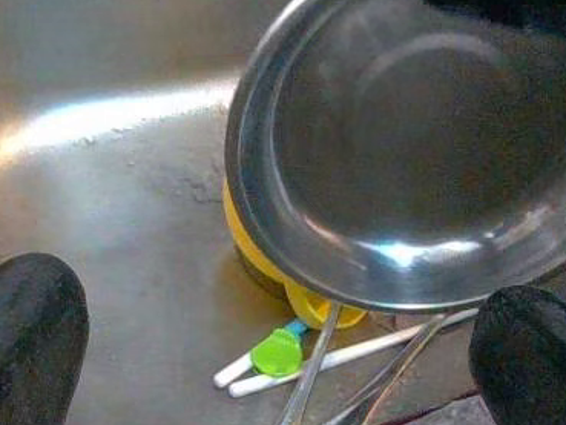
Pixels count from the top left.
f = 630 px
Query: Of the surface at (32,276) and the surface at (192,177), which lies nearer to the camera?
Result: the surface at (32,276)
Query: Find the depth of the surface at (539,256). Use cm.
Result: roughly 25.3 centimeters
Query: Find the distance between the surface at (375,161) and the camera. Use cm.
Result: roughly 24.4 centimeters
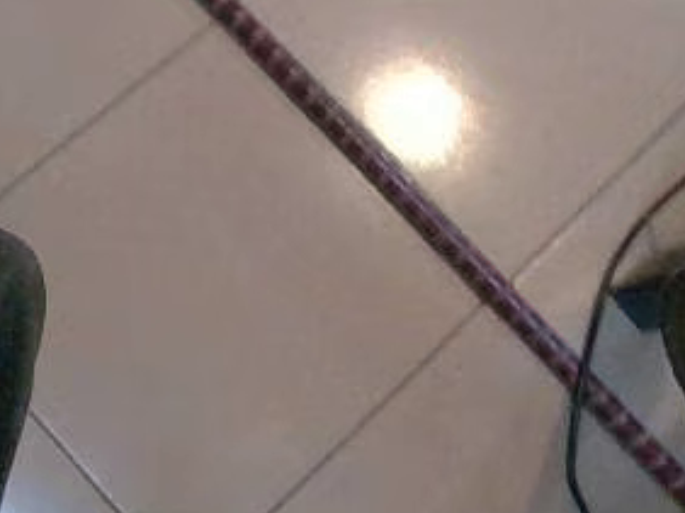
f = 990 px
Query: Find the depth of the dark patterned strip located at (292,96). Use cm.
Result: roughly 73.6 centimeters
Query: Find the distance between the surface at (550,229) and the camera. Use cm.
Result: roughly 75.6 centimeters
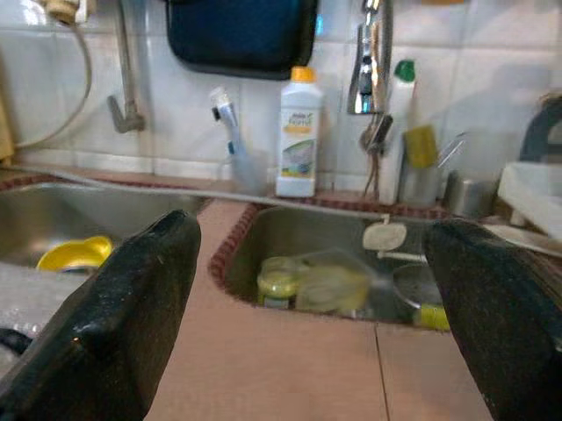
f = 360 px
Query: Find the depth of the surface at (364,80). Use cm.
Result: roughly 44.8 centimeters
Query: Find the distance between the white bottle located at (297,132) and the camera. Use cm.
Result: roughly 60.7 centimeters
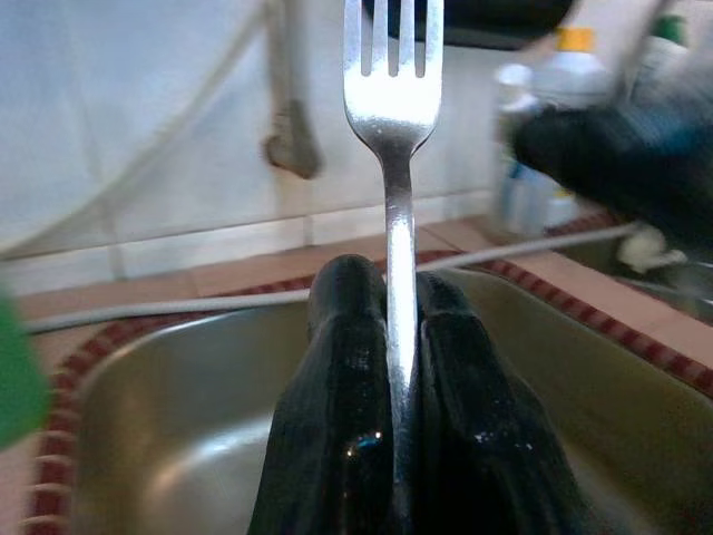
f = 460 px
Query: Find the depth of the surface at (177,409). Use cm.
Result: roughly 38.2 centimeters
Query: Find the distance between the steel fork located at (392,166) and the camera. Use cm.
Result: roughly 10.7 centimeters
